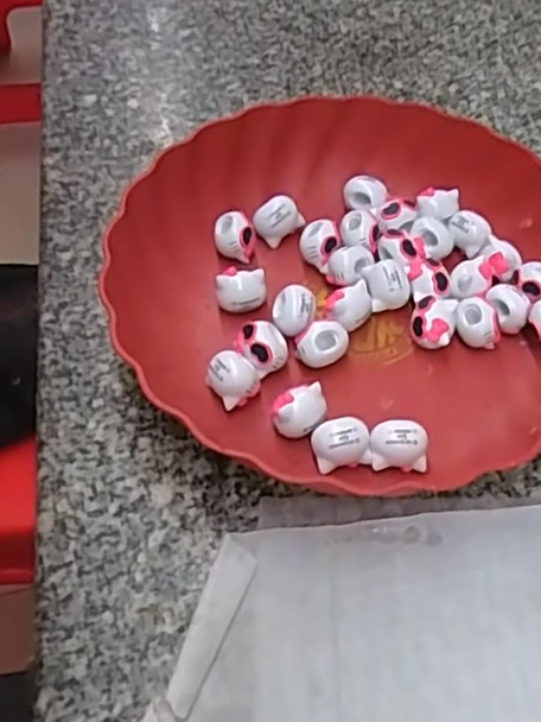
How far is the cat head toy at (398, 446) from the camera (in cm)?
33.5
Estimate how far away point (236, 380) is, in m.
0.34
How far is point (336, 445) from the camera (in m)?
0.33
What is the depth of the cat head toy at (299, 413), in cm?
34.5
